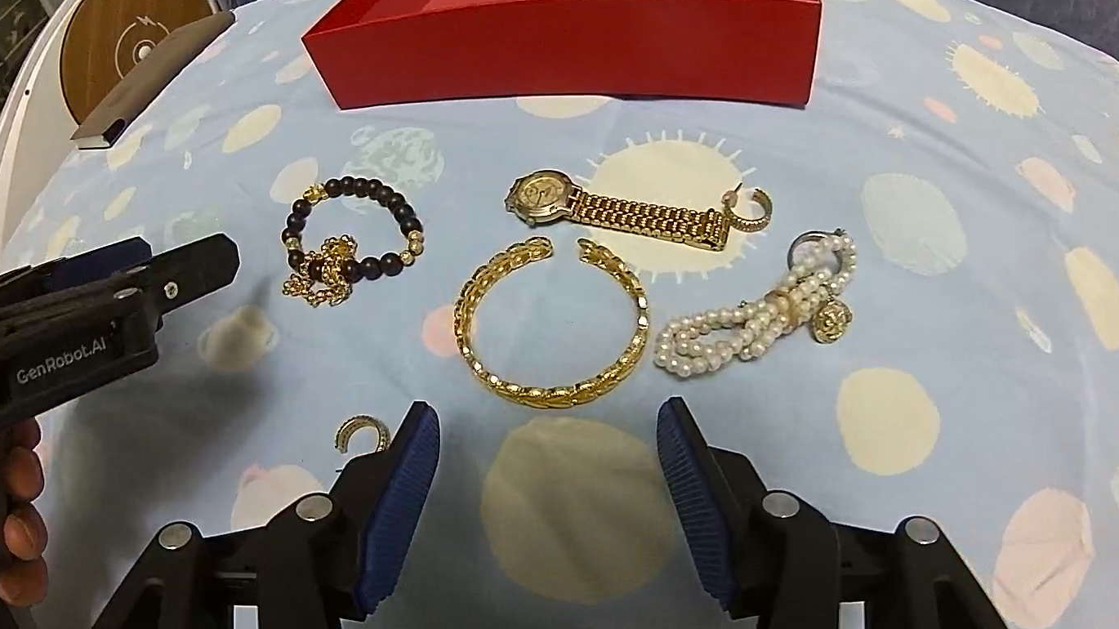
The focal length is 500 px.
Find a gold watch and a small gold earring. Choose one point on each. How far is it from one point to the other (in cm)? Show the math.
Gold watch: at (619, 209), depth ≈ 17.3 cm
Small gold earring: at (363, 431), depth ≈ 14.3 cm
Gap across the image ≈ 10.8 cm
Depth gap = 17.3 − 14.3 = 3.0 cm
Total distance = √(gap across the image² + depth gap²) = √(10.8² + 3.0²) = 11.2 cm
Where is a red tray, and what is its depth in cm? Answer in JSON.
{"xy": [570, 54], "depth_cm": 19.7}
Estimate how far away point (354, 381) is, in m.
0.154
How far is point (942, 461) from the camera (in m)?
0.102
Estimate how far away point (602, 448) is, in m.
0.128
